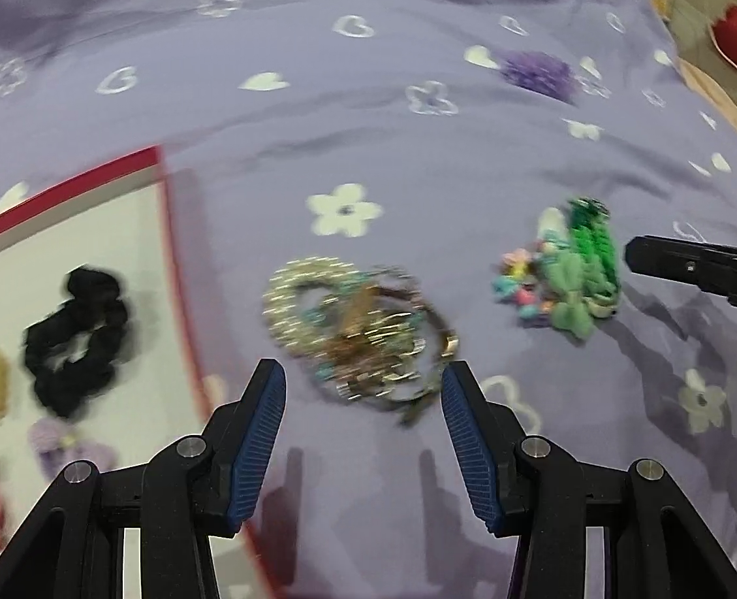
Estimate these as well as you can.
<question>In this picture, how far from the camera is pixel column 305, row 88, in inches?</question>
<answer>11.6</answer>
<question>Estimate how far from the lens pixel column 446, row 22 is. In inches, please.</question>
<answer>15.2</answer>
<question>Is the separation between pixel column 667, row 172 and the camera under 5.8 inches?</question>
<answer>nope</answer>
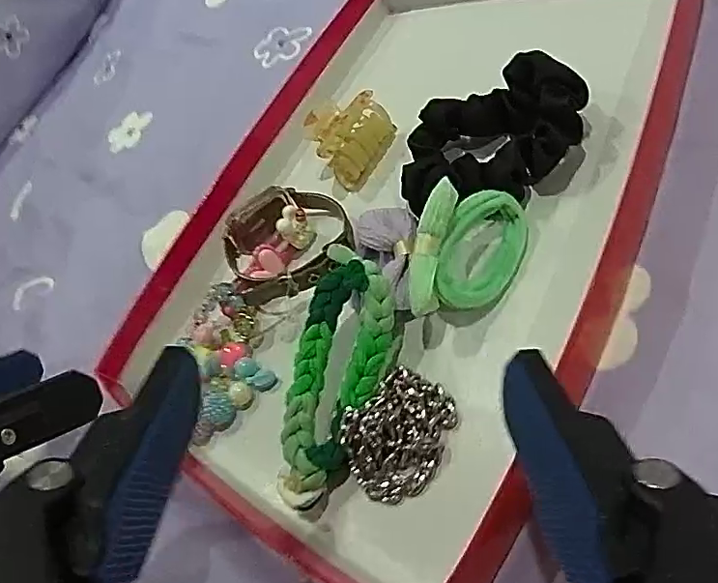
<question>In this picture, how far from the camera is pixel column 491, row 526, in inches?</question>
<answer>5.4</answer>
<question>Estimate how far from the lens pixel column 502, row 279 is. In inches, please.</question>
<answer>7.8</answer>
<question>Is the separation between pixel column 388, row 25 and the camera under 7 inches?</question>
<answer>nope</answer>
